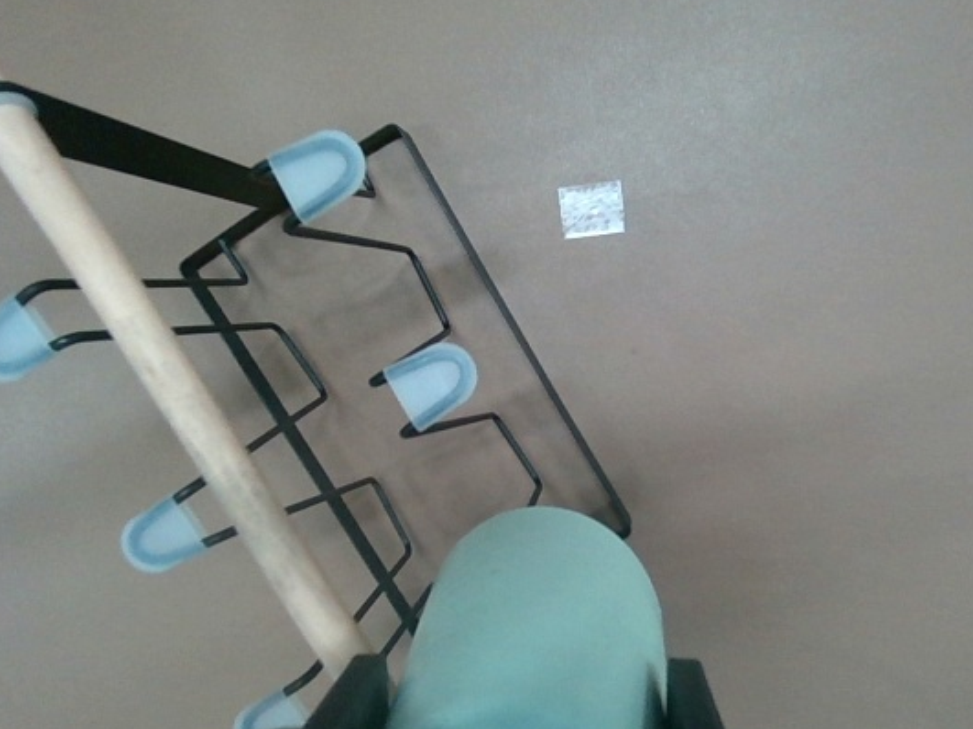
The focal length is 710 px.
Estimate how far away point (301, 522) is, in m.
0.381
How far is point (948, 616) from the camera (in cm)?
36.4
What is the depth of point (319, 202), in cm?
20.8
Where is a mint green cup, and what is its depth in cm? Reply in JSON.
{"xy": [528, 671], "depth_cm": 13.0}
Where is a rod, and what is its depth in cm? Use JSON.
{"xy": [173, 376], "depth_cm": 18.8}
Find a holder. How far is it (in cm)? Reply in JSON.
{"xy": [515, 328], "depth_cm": 35.1}
